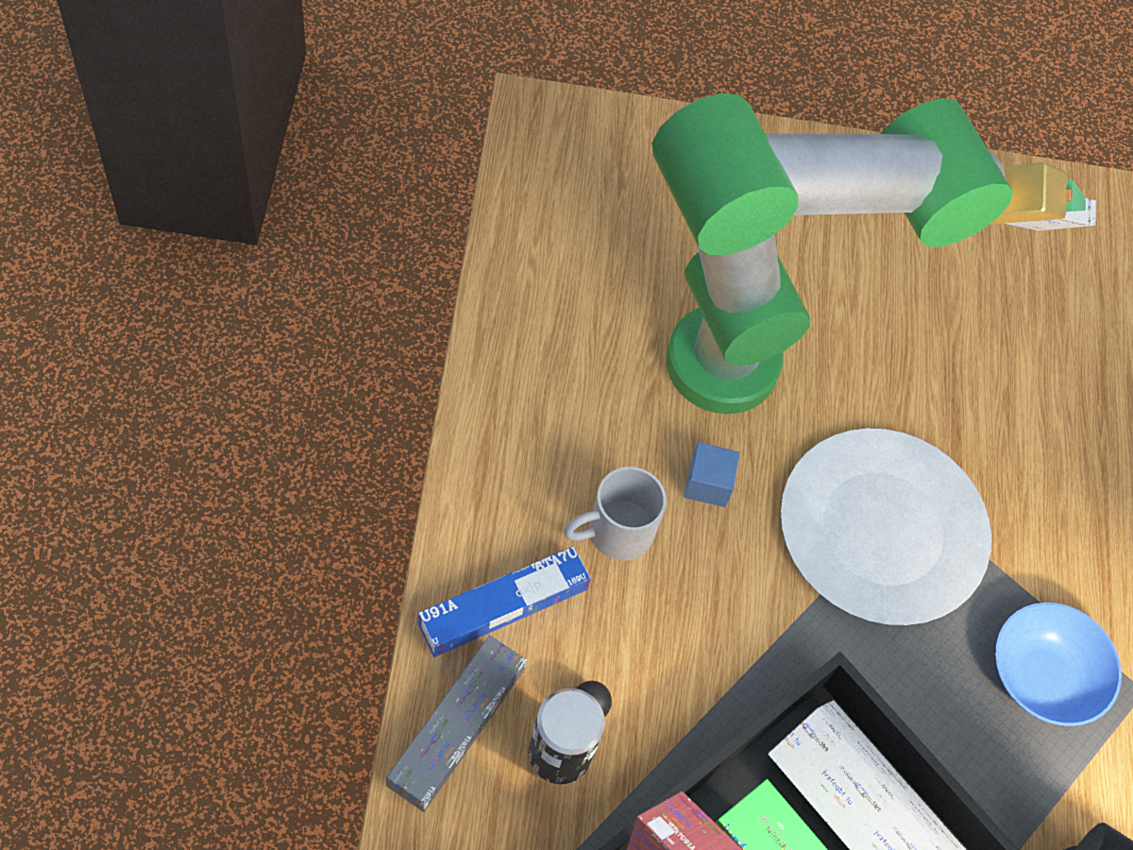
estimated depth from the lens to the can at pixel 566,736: 4.9ft
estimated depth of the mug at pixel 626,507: 5.7ft
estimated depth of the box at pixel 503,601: 5.3ft
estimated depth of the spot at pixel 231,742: 7.6ft
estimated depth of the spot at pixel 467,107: 9.5ft
